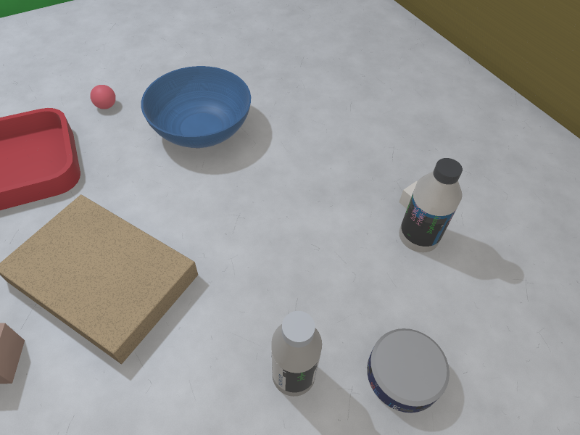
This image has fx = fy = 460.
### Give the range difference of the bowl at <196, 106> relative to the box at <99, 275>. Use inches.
8.9 inches

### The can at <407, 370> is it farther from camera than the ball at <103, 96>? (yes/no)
no

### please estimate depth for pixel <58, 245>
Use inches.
22.8 inches

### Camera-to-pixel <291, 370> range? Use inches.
17.3 inches

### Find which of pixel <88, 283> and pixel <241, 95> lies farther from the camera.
pixel <241, 95>

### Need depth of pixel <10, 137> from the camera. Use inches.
28.8 inches

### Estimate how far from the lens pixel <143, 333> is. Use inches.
21.1 inches

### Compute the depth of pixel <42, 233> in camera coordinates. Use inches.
23.2 inches

